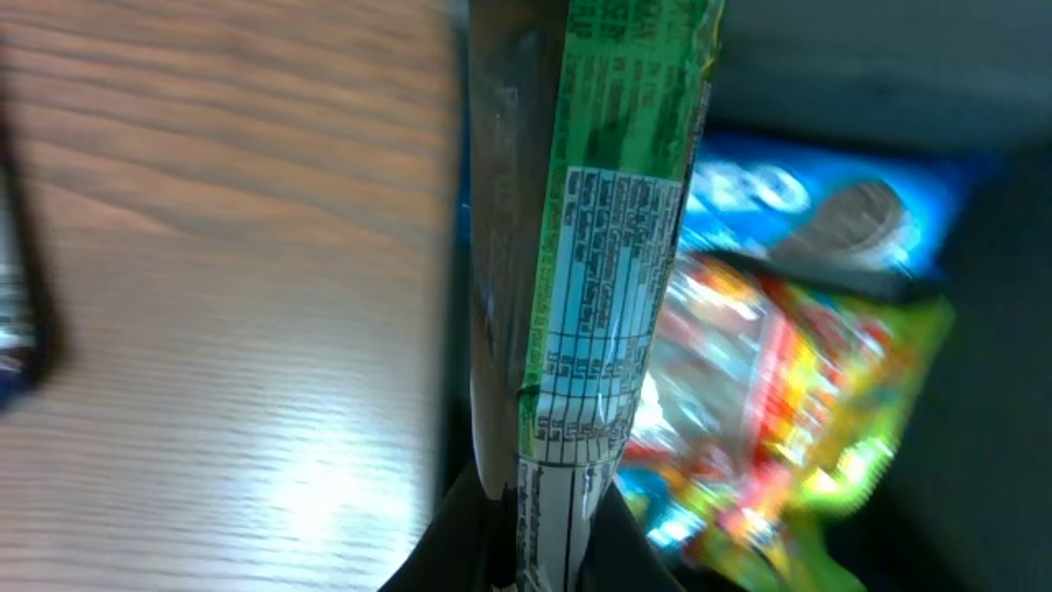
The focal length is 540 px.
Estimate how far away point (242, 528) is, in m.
0.21
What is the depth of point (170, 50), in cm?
20.2
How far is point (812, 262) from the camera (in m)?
0.19
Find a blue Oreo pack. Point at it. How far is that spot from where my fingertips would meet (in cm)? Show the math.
Where the fingertips would meet: pixel (524, 486), depth ≈ 9.5 cm
Blue Oreo pack: pixel (791, 199), depth ≈ 18.2 cm
Ahead = object depth − fingertip depth = 18.2 − 9.5 = 8.7 cm
Right of the fingertips ≈ 9.0 cm
Down from the fingertips ≈ -6.7 cm
Total distance = √(ahead² + right² + down²) = √(8.7² + 9.0² + (-6.7)²) = 14.2 cm
